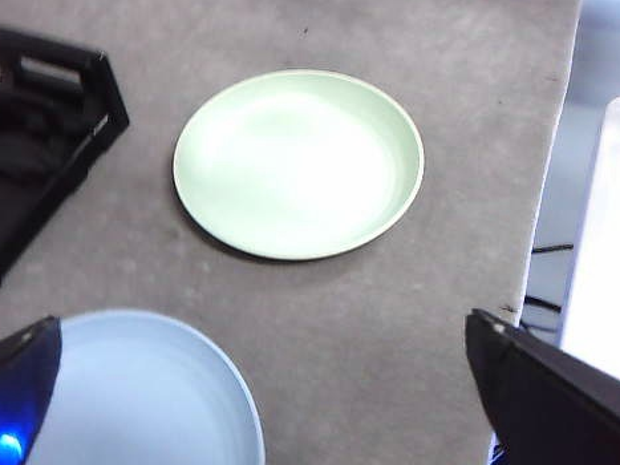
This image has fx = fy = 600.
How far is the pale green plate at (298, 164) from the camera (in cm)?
48.2
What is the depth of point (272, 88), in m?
0.547
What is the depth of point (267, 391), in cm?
39.1
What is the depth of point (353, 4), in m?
0.637
